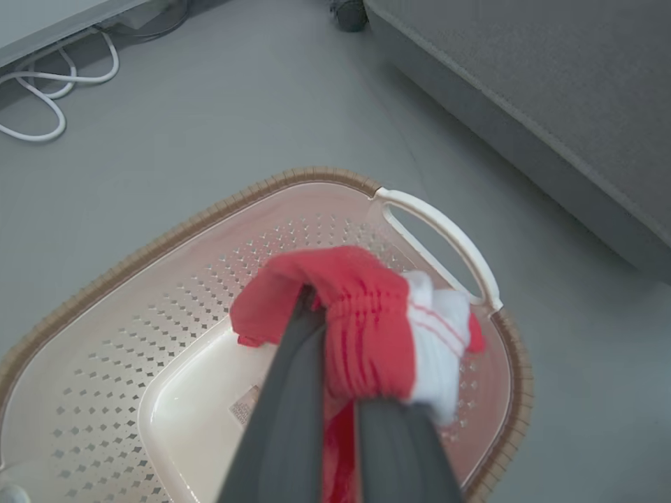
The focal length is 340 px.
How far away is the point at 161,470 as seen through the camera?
295 mm

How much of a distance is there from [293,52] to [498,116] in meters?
0.337

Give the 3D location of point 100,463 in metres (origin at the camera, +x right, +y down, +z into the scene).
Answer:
(-0.170, 0.154, 0.248)

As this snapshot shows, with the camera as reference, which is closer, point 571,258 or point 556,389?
point 556,389

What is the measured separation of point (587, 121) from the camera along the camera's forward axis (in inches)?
10.52

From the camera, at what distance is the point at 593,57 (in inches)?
9.32

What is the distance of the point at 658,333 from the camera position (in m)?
0.354

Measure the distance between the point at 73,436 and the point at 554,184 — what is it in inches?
18.45

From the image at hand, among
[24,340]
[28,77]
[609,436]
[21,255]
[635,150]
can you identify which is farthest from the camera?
[28,77]

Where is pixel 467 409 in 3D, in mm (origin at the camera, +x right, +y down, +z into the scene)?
(91, 109, 231)

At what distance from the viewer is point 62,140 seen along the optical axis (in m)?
0.446

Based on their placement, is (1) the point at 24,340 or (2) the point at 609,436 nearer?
(1) the point at 24,340

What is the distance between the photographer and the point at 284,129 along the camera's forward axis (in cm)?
46.0

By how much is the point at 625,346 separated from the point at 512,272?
0.457 feet

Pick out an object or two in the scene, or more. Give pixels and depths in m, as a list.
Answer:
- cream basket [110, 301]: 0.225 m

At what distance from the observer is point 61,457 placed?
8.64 inches

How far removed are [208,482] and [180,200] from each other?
0.975 ft

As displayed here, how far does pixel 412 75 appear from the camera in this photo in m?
0.424
